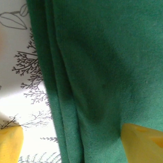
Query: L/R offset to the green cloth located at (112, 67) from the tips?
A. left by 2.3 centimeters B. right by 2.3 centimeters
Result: B.
